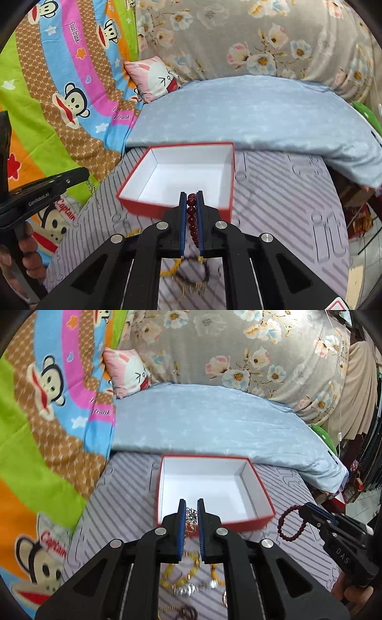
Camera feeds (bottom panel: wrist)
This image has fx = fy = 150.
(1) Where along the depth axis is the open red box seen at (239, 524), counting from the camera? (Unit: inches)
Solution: 9.5 inches.
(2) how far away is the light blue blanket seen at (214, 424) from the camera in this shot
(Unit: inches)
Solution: 22.5 inches.
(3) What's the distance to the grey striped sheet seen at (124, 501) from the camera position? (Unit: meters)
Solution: 0.308 meters.
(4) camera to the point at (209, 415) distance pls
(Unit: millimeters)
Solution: 646 millimeters.
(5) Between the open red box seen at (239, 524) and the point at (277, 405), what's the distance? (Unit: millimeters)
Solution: 1168 millimeters.
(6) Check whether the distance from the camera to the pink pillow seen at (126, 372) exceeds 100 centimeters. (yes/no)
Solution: No.
